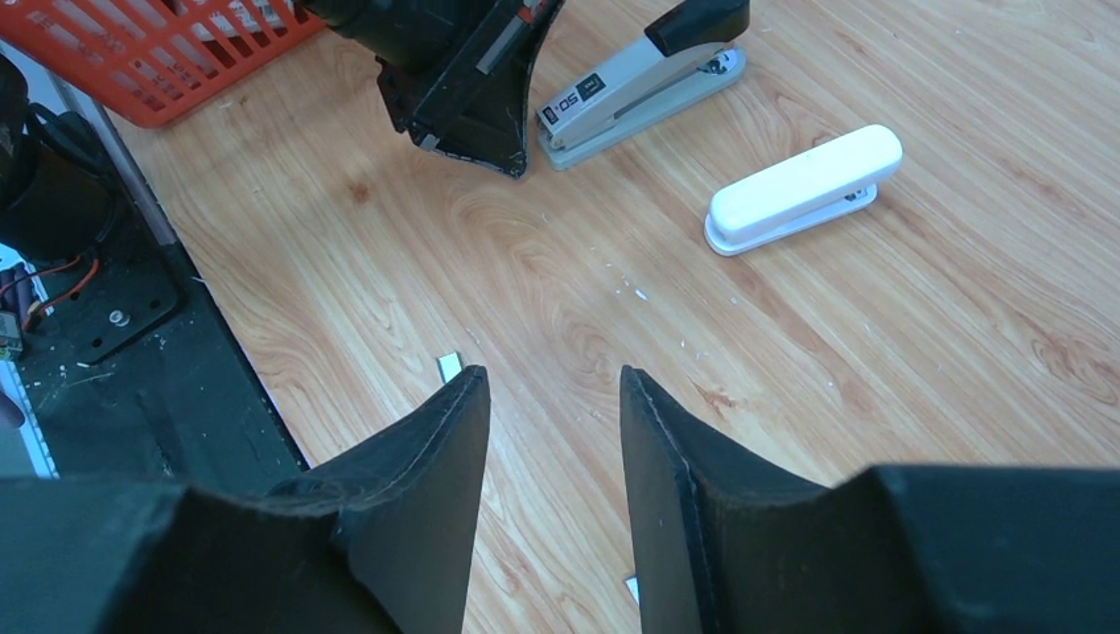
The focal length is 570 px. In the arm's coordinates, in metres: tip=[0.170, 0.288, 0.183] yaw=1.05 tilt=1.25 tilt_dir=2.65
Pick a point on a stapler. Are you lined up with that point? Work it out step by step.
Stapler: pixel (682, 62)
Spot straight below the gripper: (572, 462)
Offset right in the picture: about 0.073 m
Offset up in the picture: about 0.231 m
Picture right, in the arm's axes = (cos(yaw), sin(yaw)) = (cos(1.05), sin(1.05)) = (0.498, 0.867)
Picture up, in the arm's axes = (-sin(yaw), cos(yaw)) = (-0.867, 0.498)
Move = offset right * picture right + offset up * picture up = 0.073 * (0.498, 0.867) + 0.231 * (-0.867, 0.498) = (-0.164, 0.178) m
Goal = tip + move = (0.170, 0.288) + (-0.164, 0.178) = (0.006, 0.466) m
Length of the move = sqrt((-0.164)^2 + 0.178^2) = 0.242 m
Lined up (within 0.02 m)? 0.242 >= 0.02, so no
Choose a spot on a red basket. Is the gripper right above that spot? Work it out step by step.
Red basket: pixel (149, 53)
Spot straight below the gripper: (572, 462)
Offset right in the picture: about -0.265 m
Offset up in the picture: about 0.248 m
Picture right, in the arm's axes = (cos(yaw), sin(yaw)) = (cos(1.05), sin(1.05)) = (0.498, 0.867)
Picture up, in the arm's axes = (-sin(yaw), cos(yaw)) = (-0.867, 0.498)
Move = offset right * picture right + offset up * picture up = -0.265 * (0.498, 0.867) + 0.248 * (-0.867, 0.498) = (-0.347, -0.106) m
Goal = tip + move = (0.170, 0.288) + (-0.347, -0.106) = (-0.177, 0.182) m
Length of the move = sqrt((-0.347)^2 + (-0.106)^2) = 0.363 m
Lined up (within 0.02 m)? 0.363 >= 0.02, so no
